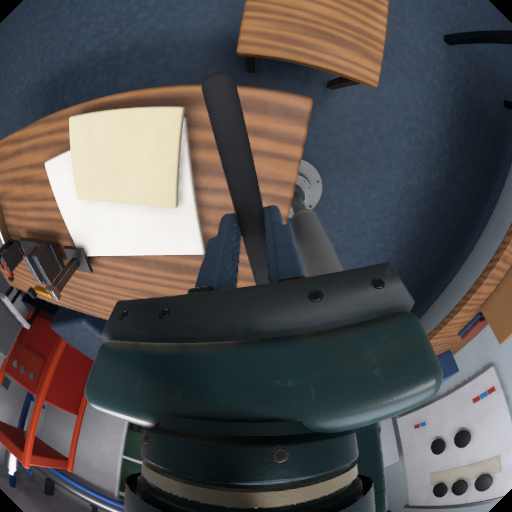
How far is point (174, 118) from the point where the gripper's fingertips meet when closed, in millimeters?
313

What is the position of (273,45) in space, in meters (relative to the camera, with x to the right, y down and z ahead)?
(0.055, -0.664, 0.415)

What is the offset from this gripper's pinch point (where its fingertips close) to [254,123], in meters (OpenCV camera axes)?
(0.000, -0.235, 0.202)

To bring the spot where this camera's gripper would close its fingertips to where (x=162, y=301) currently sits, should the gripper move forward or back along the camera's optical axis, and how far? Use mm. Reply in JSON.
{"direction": "back", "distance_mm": 80}

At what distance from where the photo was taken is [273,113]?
13.35 inches

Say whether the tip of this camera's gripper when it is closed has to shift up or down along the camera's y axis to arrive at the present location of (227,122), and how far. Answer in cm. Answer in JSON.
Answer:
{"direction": "up", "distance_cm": 4.9}

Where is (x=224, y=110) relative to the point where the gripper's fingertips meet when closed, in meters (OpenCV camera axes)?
(-0.014, -0.055, -0.056)

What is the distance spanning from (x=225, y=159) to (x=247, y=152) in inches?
0.54

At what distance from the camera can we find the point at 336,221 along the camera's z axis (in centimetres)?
133.4

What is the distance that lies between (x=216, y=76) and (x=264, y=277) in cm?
15.0

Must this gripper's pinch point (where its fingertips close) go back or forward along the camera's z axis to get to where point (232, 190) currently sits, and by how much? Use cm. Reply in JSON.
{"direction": "back", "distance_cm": 2.3}

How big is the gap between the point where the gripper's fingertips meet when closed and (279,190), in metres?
0.322

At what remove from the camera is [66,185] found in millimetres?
376

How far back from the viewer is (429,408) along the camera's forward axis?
1.487 meters

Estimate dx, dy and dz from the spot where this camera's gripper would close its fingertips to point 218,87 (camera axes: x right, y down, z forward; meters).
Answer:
(-0.017, -0.066, -0.065)

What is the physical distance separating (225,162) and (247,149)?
0.015 metres

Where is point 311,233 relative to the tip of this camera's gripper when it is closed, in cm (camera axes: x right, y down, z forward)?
(18.9, -5.0, 52.8)

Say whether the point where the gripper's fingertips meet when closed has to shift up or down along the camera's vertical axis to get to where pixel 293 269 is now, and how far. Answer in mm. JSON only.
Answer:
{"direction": "down", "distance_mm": 31}

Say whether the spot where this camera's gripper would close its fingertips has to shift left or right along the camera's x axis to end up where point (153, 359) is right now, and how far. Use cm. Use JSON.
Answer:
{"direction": "left", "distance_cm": 2.7}

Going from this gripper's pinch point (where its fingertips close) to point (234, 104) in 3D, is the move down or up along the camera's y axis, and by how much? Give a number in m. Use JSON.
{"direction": "up", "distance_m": 0.059}
